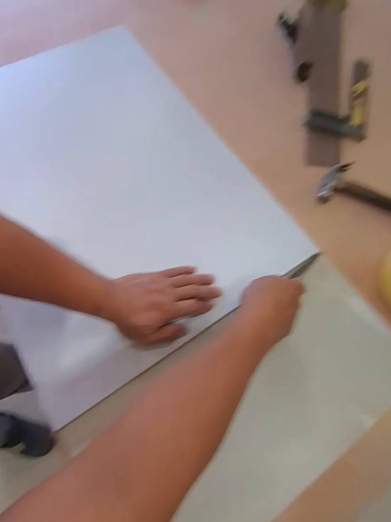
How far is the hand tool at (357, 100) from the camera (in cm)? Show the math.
Edges: (358, 60), (358, 141)
Actual size across the line of sight ≈ 18.2 cm
Size in the image = 141 - 60 = 81 px
Focal length ≈ 280 px
Distance = focal length · actual size / size in the image = 280 · 18.2 / 81 = 62.9 cm
